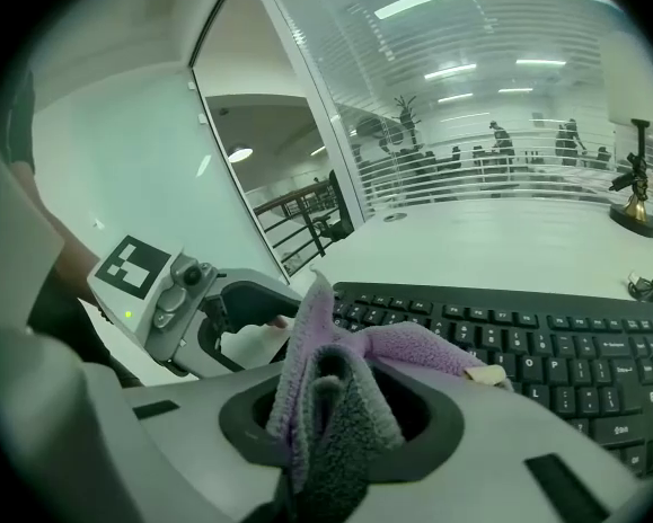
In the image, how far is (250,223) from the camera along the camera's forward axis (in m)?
1.24

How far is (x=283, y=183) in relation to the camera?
320.0cm

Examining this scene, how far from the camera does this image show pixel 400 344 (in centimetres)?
8.4

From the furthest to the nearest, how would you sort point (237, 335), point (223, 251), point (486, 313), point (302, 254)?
point (302, 254) > point (223, 251) > point (237, 335) > point (486, 313)

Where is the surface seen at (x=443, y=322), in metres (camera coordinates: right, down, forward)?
(0.091, 0.047, 0.109)

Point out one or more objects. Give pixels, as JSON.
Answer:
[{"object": "keyboard", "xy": [543, 345]}, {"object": "cloth", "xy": [340, 372]}]

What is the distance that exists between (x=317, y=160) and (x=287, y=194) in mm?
1691

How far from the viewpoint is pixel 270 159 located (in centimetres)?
288.9

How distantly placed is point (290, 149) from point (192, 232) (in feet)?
8.73

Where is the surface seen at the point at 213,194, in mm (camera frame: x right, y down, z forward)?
(-794, -475, 1061)

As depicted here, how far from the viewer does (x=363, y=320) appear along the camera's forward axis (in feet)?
0.48

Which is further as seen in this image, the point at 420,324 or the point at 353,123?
the point at 353,123

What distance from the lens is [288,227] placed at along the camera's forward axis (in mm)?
2207

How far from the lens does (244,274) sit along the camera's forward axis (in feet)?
0.60

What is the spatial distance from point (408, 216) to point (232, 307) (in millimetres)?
432

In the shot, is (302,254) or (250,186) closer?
(302,254)

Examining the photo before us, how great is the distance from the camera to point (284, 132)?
8.934 ft

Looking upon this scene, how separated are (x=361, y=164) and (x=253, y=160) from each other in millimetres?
3142
